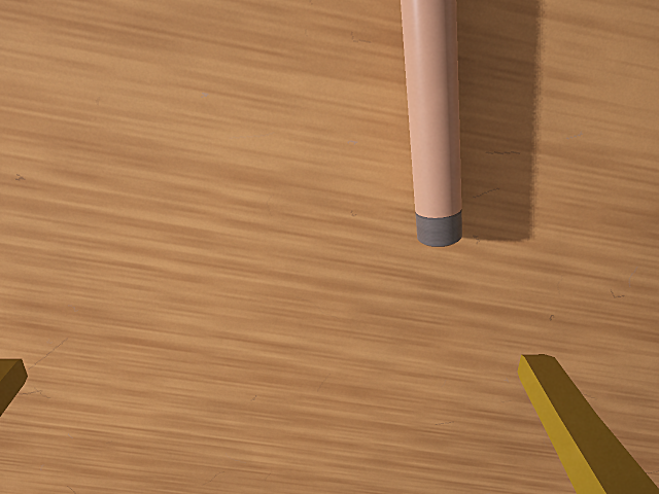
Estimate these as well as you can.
What's farther from the viewpoint: the spot at pixel <373, 278> or the marker at <434, 117>? -> The spot at pixel <373, 278>
Distance from the spot at pixel <638, 160> to the spot at pixel <497, 188>? -> 5.5 centimeters
Depth of the spot at pixel <248, 301> from the viewer? -> 22.5 centimeters
Find the distance between the spot at pixel <373, 278> and the marker at <434, 117>. -> 7.7 centimeters
The spot at pixel <510, 185> is how far from the spot at pixel <248, 301>? -> 12.1 centimeters
In terms of depth, which comes first from the camera: the spot at pixel <88, 95> or the spot at pixel <381, 361>? -> The spot at pixel <88, 95>
In this picture, how far from the camera is the spot at pixel <638, 160>? -> 19.8 centimeters
Give the depth of the spot at pixel <510, 185> relative to the camera. -> 20.2 centimeters
